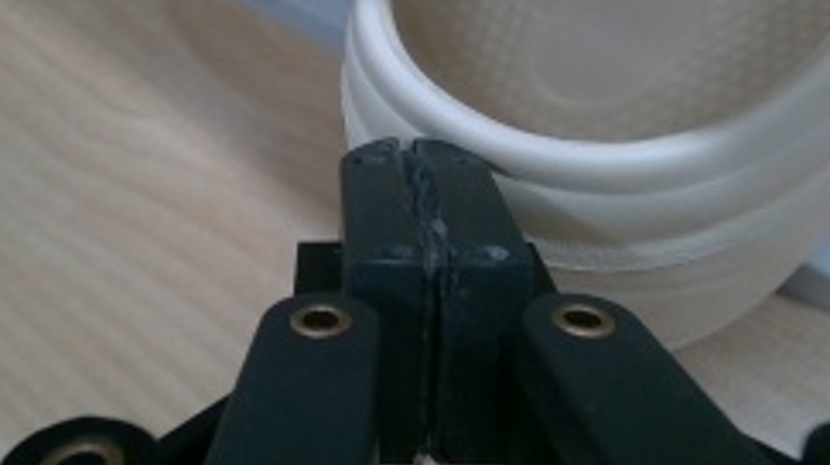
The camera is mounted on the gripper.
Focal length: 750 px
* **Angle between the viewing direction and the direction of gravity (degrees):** 26 degrees
